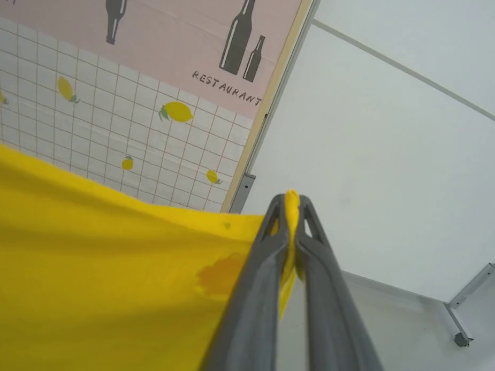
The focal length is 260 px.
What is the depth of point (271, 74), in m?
0.656
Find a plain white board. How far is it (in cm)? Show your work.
Pixel: (428, 185)
Endpoints: (351, 272), (447, 96)
Size in the image = sqrt((447 - 351)^2 + (272 - 96)^2) = 200 px
True size ≈ 78.6 cm
Depth = focal length * true size / size in the image = 260 * 78.6 / 200 = 102.2 cm
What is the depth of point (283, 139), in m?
0.889
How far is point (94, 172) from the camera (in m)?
0.734
